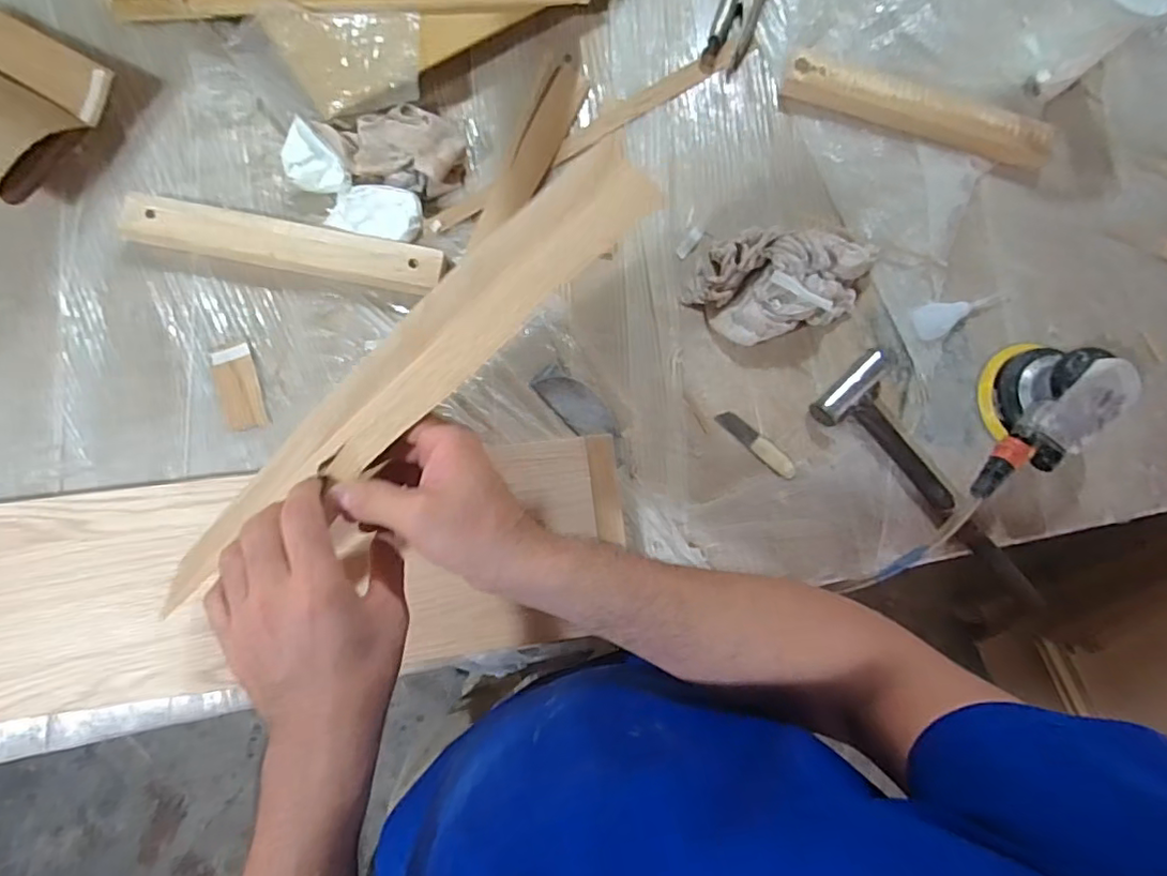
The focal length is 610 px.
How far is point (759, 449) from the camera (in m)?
0.599
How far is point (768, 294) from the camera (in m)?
0.572
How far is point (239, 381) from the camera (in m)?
0.565
